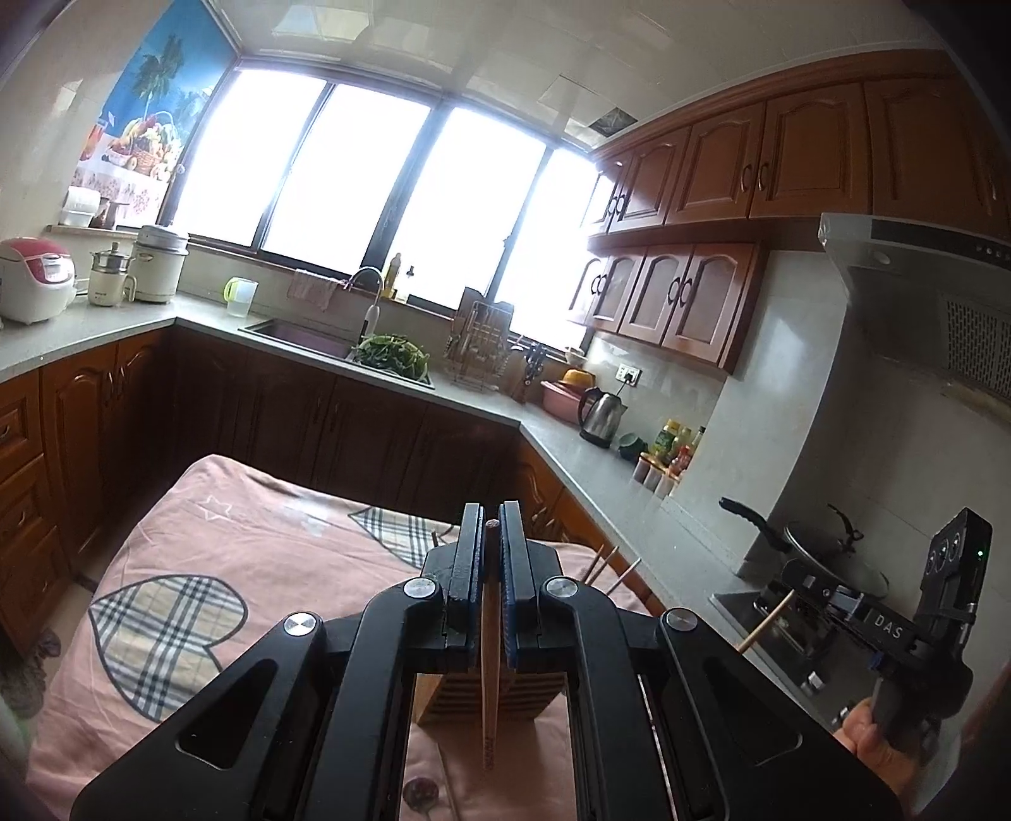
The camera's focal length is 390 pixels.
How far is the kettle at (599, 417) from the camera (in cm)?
173.7
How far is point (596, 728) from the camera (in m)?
0.041
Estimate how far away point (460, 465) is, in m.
1.501
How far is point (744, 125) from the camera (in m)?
0.794
